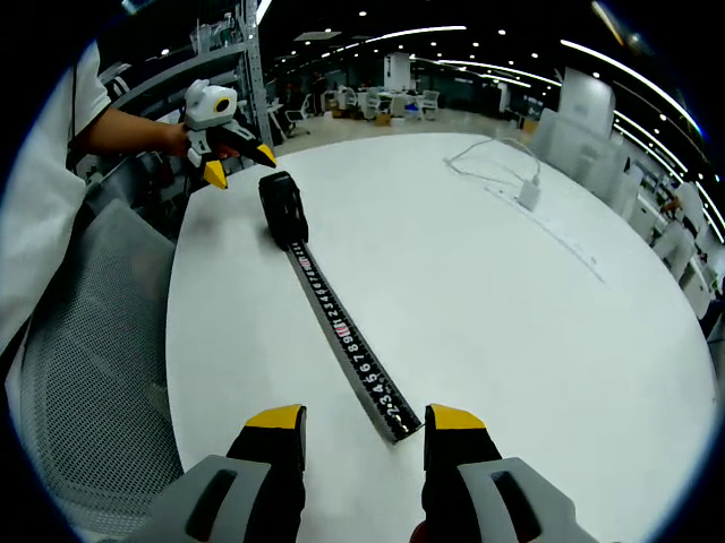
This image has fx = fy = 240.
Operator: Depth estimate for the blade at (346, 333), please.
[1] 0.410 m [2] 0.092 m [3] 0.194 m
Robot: 3
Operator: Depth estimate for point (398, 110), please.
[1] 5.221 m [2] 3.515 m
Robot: 2
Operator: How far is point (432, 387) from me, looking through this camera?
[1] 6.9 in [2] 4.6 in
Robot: 1
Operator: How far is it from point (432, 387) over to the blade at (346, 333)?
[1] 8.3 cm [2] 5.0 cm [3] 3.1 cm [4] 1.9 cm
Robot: 1
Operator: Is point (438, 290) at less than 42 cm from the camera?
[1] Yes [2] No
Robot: 1
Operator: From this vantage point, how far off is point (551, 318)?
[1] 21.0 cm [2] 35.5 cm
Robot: 1
